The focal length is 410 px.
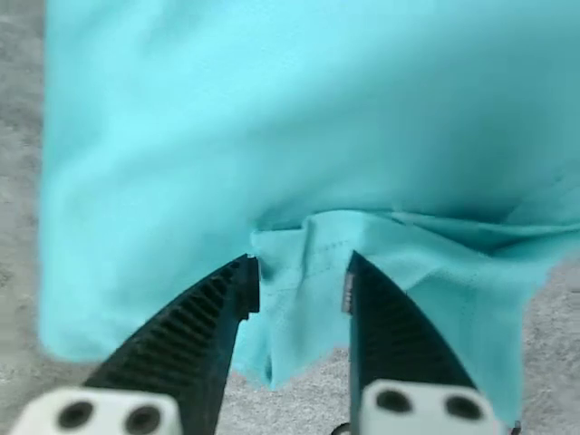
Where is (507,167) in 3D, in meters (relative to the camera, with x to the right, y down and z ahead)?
(0.072, -0.014, 0.134)

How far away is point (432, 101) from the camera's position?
0.397 ft

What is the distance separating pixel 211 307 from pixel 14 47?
9.0cm

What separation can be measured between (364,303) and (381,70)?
64 millimetres

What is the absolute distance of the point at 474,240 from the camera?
0.146 meters

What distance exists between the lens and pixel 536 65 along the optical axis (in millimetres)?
116

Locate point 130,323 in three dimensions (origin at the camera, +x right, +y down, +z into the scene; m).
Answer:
(-0.062, 0.045, 0.168)

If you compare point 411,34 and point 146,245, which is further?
point 146,245

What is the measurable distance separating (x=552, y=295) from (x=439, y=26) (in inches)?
5.31

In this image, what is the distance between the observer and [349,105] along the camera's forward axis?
0.121m

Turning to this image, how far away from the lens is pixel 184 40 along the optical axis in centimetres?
11.1

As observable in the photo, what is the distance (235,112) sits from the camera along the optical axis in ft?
0.395

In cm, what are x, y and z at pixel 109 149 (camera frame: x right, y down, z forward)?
(-5.3, -1.9, 12.6)

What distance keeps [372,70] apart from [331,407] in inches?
7.45

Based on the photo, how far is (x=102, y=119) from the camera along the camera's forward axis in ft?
0.397

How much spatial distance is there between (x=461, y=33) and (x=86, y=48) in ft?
0.330

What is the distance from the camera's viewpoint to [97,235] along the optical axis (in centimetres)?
14.3

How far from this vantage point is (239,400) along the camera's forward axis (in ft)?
0.738

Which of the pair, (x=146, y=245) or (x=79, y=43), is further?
(x=146, y=245)

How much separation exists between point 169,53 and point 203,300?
6.7 centimetres
